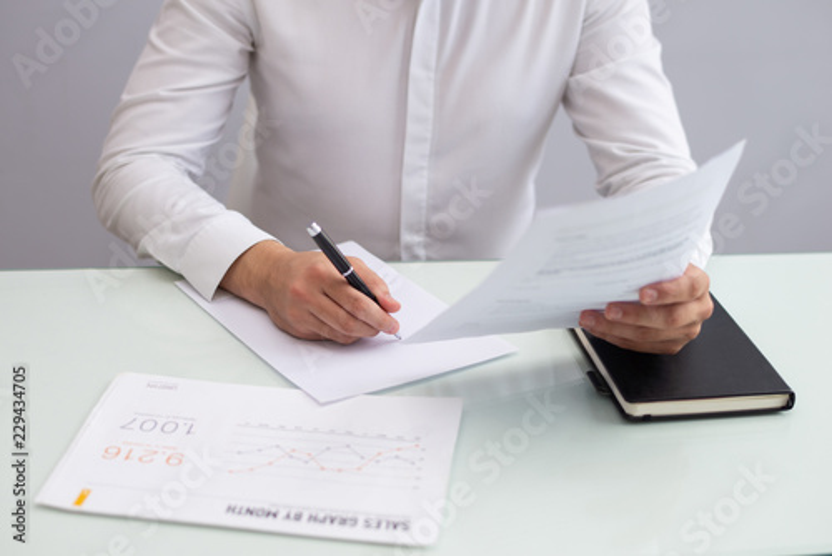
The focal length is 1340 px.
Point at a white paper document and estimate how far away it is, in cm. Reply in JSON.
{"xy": [260, 458], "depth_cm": 103.2}
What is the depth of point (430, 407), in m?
1.102
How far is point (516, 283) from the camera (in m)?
1.015
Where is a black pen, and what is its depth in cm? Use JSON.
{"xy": [340, 262], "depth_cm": 117.8}
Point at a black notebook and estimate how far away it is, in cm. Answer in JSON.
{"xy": [689, 375], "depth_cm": 112.2}
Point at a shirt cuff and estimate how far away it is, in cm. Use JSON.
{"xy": [218, 250], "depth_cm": 126.9}
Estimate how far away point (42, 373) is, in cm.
113.8
